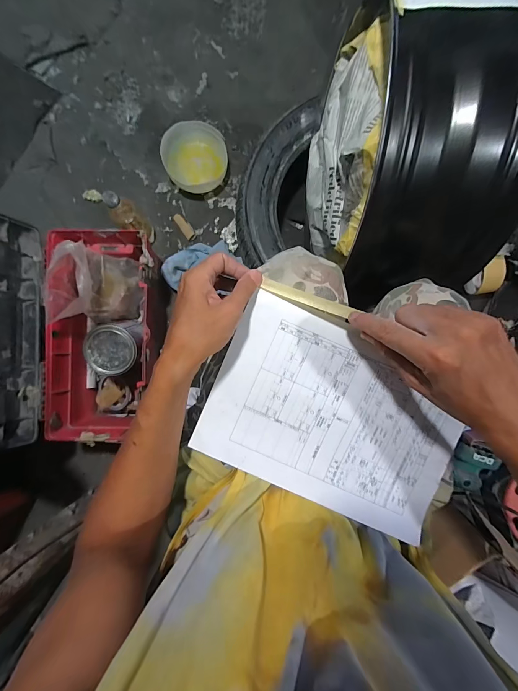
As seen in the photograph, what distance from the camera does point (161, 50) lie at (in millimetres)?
787

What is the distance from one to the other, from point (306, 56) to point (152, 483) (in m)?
1.015

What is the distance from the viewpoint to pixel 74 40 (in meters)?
0.794

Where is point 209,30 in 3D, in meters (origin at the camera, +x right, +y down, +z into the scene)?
(-0.130, -0.830, 0.790)

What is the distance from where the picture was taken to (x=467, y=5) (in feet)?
0.972

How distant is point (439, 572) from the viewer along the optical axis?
1.813ft

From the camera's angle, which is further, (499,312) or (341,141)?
(499,312)

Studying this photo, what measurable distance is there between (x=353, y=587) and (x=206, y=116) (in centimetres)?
100.2

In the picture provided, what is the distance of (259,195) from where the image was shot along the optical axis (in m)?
0.618

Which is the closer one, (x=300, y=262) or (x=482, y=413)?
(x=482, y=413)

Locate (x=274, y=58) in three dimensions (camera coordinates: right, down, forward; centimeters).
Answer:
(4.0, -73.9, 77.3)

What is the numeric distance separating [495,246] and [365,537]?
391 millimetres

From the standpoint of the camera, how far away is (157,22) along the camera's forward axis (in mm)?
785

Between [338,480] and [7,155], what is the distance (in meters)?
1.088

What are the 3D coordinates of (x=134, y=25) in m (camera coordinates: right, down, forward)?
(-0.327, -0.841, 0.788)

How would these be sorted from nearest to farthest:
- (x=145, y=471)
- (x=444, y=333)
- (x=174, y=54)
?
(x=444, y=333), (x=145, y=471), (x=174, y=54)

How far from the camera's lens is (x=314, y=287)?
13.58 inches

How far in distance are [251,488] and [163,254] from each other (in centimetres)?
63.3

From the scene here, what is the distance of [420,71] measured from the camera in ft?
1.015

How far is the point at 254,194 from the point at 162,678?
673 mm

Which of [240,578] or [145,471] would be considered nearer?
[240,578]

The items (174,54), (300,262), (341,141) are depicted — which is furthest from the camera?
(174,54)

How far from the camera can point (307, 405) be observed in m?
0.357
